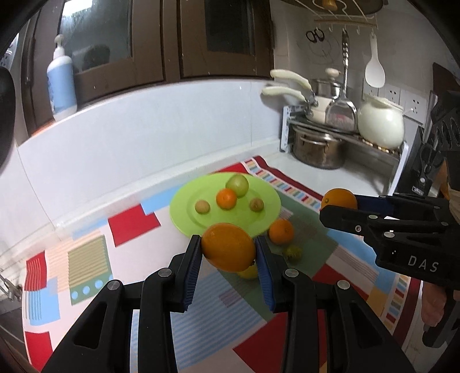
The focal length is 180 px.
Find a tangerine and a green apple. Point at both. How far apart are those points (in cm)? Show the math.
Tangerine: pixel (226, 198), depth ≈ 33.4 cm
Green apple: pixel (237, 185), depth ≈ 36.0 cm
Offset in the image plane ≈ 3.6 cm
Depth offset = 36.0 - 33.4 = 2.6 cm
Straight-line distance = √(offset in the image plane² + depth offset²) = √(3.6² + 2.6²) = 4.4 cm
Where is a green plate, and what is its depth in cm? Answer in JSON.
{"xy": [184, 209], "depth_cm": 34.2}
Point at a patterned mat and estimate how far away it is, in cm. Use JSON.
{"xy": [86, 258], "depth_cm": 24.5}
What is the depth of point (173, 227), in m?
0.322
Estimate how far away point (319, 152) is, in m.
0.464
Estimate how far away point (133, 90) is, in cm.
30.7
